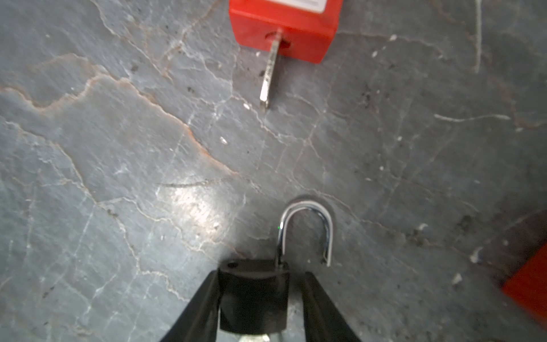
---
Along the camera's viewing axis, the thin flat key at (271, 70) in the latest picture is 6.7cm out.
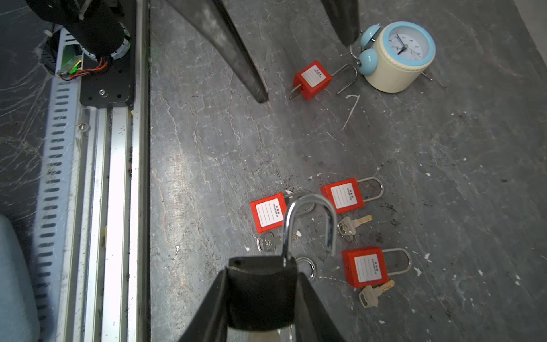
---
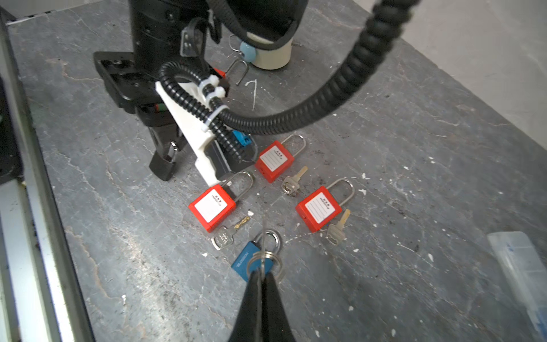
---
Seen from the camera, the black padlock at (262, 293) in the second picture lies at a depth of 8.6cm.
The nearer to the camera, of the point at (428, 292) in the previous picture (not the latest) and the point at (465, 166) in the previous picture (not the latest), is the point at (428, 292) in the previous picture (not the latest).
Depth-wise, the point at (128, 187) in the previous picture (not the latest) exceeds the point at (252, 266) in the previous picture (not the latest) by 17.7cm.
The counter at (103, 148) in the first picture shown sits 9.6cm from the camera.
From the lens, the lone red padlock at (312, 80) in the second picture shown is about 29.4cm away.
